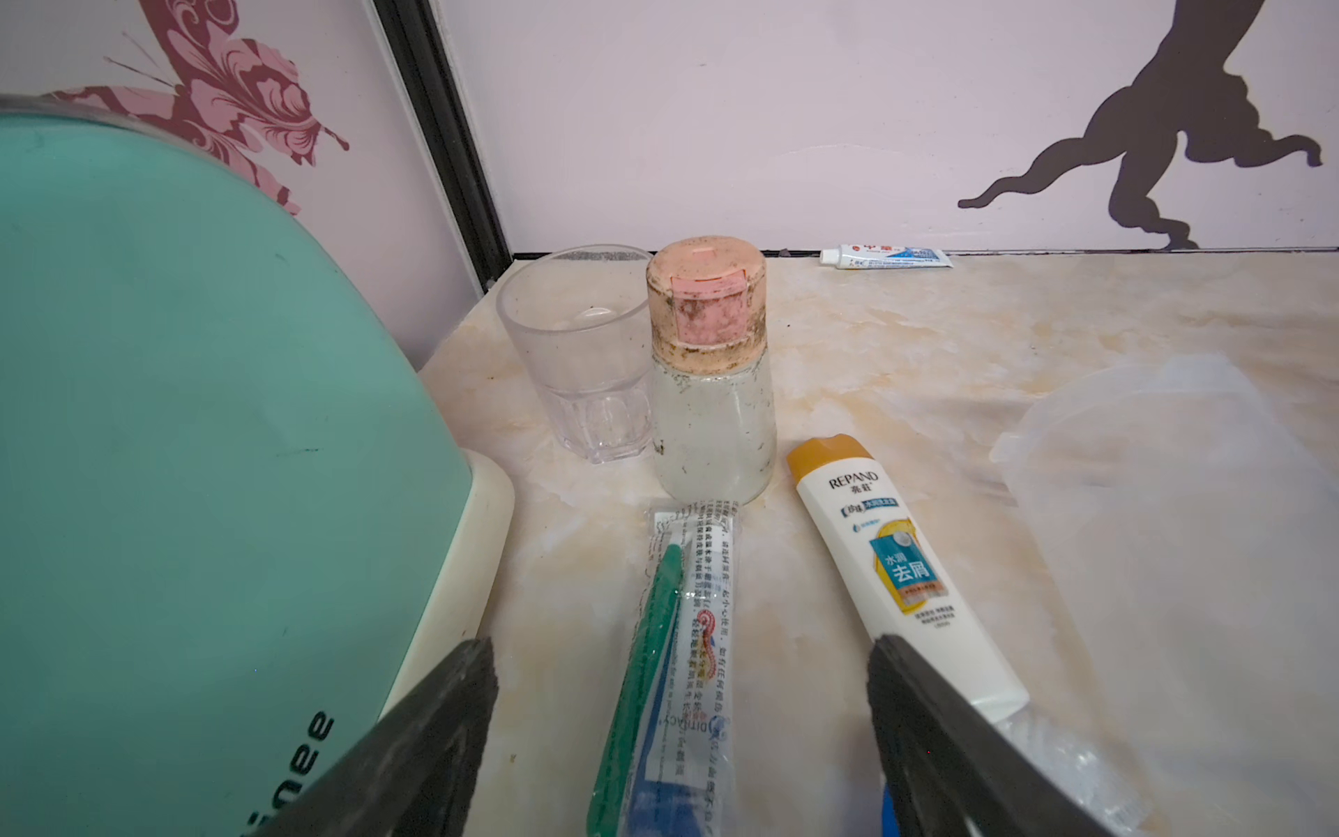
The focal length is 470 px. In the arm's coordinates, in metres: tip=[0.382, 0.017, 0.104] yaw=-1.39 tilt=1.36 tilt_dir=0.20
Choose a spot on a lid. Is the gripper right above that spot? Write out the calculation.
Lid: at (708, 274)
Where the gripper would land: (696, 787)
Offset right in the image ≈ 0.015 m
Offset up in the image ≈ 0.118 m
Image right, in the arm's axes = (cos(yaw), sin(yaw)) = (cos(-1.39), sin(-1.39)) = (0.180, -0.984)
Image up, in the arm's axes = (-sin(yaw), cos(yaw)) = (0.984, 0.180)
Move = offset right · image right + offset up · image up = 0.015 · (0.180, -0.984) + 0.118 · (0.984, 0.180) = (0.119, 0.006) m
Goal = tip + move = (0.382, 0.017) + (0.119, 0.006) = (0.501, 0.023) m
Distance to move = √(0.119² + 0.006²) = 0.119 m
Lined up (within 0.02 m)? 0.119 ≥ 0.02, so no
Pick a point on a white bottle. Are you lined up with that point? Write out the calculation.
White bottle: at (904, 594)
Where the gripper would land: (696, 787)
Offset right in the image ≈ 0.080 m
Offset up in the image ≈ 0.049 m
Image right, in the arm's axes = (cos(yaw), sin(yaw)) = (cos(-1.39), sin(-1.39)) = (0.180, -0.984)
Image up, in the arm's axes = (-sin(yaw), cos(yaw)) = (0.984, 0.180)
Move = offset right · image right + offset up · image up = 0.080 · (0.180, -0.984) + 0.049 · (0.984, 0.180) = (0.063, -0.070) m
Goal = tip + move = (0.382, 0.017) + (0.063, -0.070) = (0.445, -0.053) m
Distance to move = √(0.063² + (-0.070)²) = 0.094 m
Lined up (within 0.02 m)? 0.094 ≥ 0.02, so no
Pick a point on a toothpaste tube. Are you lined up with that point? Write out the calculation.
Toothpaste tube: at (853, 257)
Where the gripper would land: (696, 787)
Offset right in the image ≈ 0.147 m
Offset up in the image ≈ 0.336 m
Image right, in the arm's axes = (cos(yaw), sin(yaw)) = (cos(-1.39), sin(-1.39)) = (0.180, -0.984)
Image up, in the arm's axes = (-sin(yaw), cos(yaw)) = (0.984, 0.180)
Move = offset right · image right + offset up · image up = 0.147 · (0.180, -0.984) + 0.336 · (0.984, 0.180) = (0.357, -0.084) m
Goal = tip + move = (0.382, 0.017) + (0.357, -0.084) = (0.739, -0.067) m
Distance to move = √(0.357² + (-0.084)²) = 0.367 m
Lined up (within 0.02 m)? 0.367 ≥ 0.02, so no
